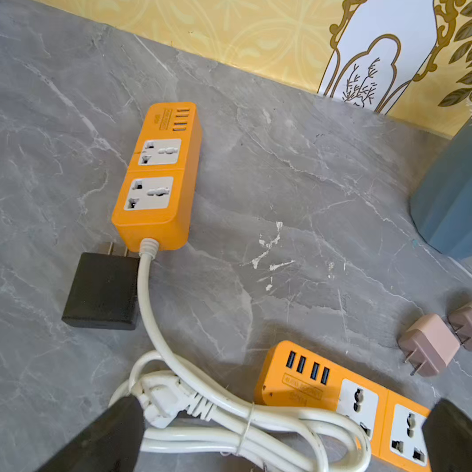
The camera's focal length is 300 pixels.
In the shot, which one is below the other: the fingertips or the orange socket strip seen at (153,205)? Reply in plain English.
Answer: The fingertips appear below the orange socket strip seen at (153,205) in the shot.
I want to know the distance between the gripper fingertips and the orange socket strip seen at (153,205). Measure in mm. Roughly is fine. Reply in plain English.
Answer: Distance from the fingertips to the orange socket strip seen at (153,205): 188 mm.
